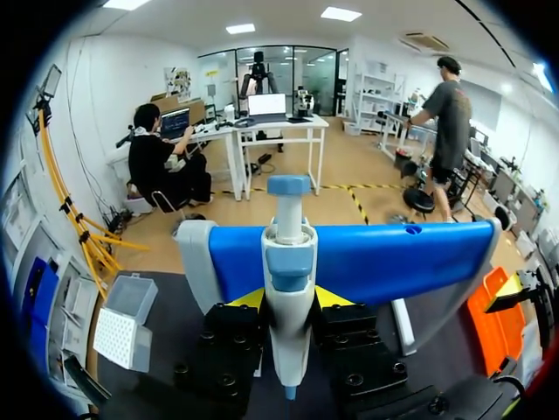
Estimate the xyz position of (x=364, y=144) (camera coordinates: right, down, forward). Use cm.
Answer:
(144.7, -141.3, 312.0)

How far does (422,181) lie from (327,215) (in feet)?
5.41

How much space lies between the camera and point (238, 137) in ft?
4.59

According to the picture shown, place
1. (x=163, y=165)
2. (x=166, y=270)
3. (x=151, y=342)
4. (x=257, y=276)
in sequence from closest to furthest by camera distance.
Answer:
(x=257, y=276)
(x=151, y=342)
(x=163, y=165)
(x=166, y=270)

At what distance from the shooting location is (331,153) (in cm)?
272.2

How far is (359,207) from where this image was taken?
5.778 ft

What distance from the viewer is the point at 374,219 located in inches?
64.23

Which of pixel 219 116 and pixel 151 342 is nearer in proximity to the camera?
pixel 151 342

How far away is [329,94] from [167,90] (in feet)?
14.16

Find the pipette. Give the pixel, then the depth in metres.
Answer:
[288,254], 0.076 metres

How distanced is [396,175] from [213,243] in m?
2.78

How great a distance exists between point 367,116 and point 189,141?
12.553 feet

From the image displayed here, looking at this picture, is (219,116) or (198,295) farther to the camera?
(219,116)

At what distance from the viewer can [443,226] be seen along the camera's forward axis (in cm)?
10.7

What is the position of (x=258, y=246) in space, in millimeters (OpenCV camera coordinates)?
(-17, 16, 105)

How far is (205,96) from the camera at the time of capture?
13.096 feet

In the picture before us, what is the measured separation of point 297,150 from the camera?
282.7cm

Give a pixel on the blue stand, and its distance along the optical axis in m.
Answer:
[383,258], 0.106 m

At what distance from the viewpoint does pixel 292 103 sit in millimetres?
4539
